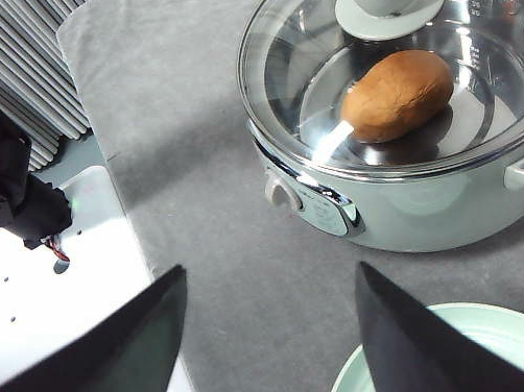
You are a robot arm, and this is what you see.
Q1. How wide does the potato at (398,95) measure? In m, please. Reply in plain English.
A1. The width of the potato at (398,95) is 0.061 metres.

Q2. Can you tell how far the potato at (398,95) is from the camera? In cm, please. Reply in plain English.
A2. The potato at (398,95) has a depth from the camera of 35.4 centimetres.

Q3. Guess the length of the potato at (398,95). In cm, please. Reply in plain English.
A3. The span of the potato at (398,95) along its longest direction is 8.7 centimetres.

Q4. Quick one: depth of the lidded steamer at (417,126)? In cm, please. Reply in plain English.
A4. From the viewpoint of this photo, the lidded steamer at (417,126) is 38.2 centimetres away.

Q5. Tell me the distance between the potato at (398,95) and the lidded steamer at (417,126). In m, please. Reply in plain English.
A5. The 3D distance between the potato at (398,95) and the lidded steamer at (417,126) comes to 0.042 metres.

